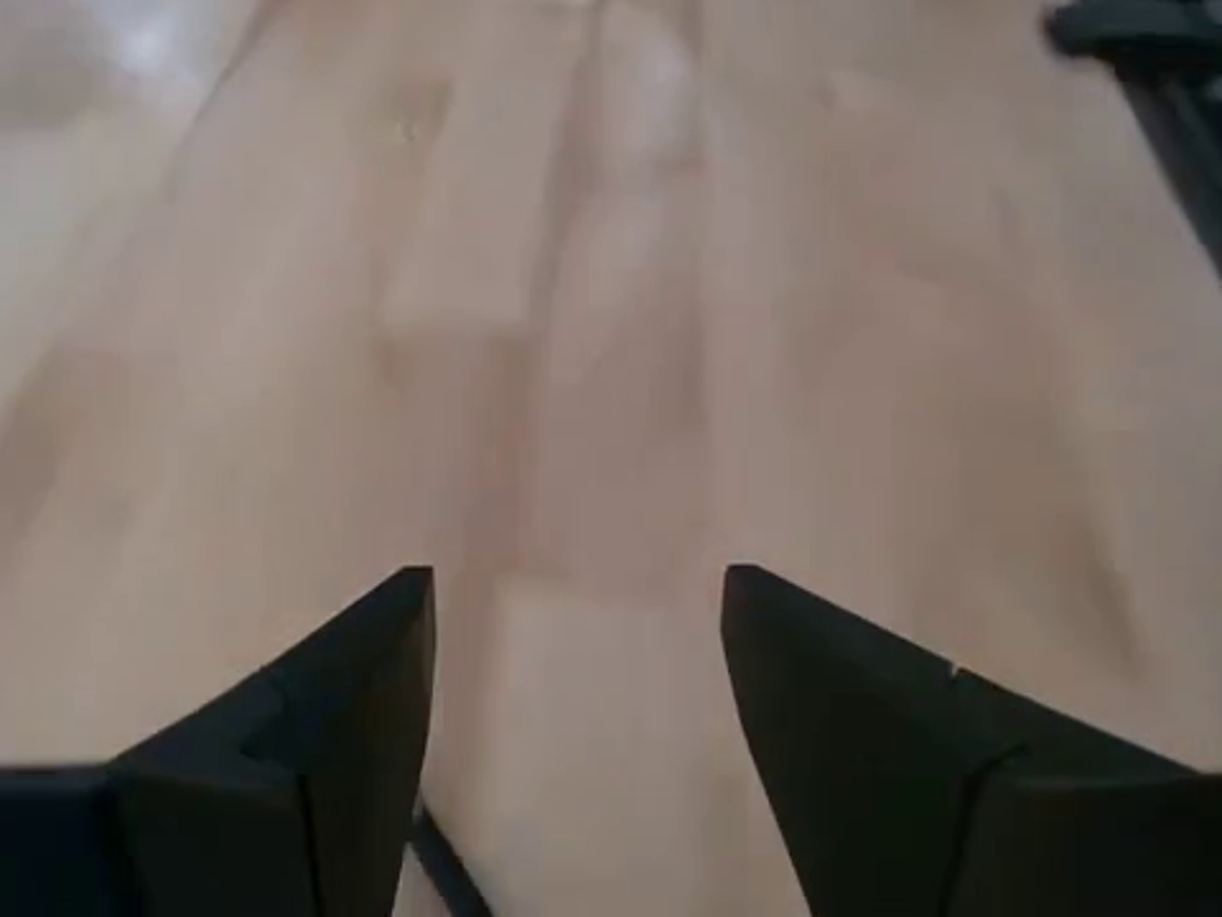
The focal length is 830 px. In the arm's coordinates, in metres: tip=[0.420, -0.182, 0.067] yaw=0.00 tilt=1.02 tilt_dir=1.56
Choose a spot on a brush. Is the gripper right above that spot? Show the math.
Brush: at (441, 874)
Spot straight below the gripper: (559, 782)
Offset right in the image ≈ -0.023 m
Offset up in the image ≈ -0.017 m
Image right, in the arm's axes = (cos(yaw), sin(yaw)) = (cos(0.00), sin(0.00)) = (1.000, 0.000)
Image up, in the arm's axes = (-sin(yaw), cos(yaw)) = (0.000, 1.000)
Move = offset right · image right + offset up · image up = -0.023 · (1.000, 0.000) + (-0.017) · (0.000, 1.000) = (-0.023, -0.017) m
New position = tip + move = (0.420, -0.182) + (-0.023, -0.017) = (0.397, -0.199) m
Distance to move = √((-0.023)² + (-0.017)²) = 0.029 m
Lined up (within 0.02 m)? 0.029 ≥ 0.02, so no
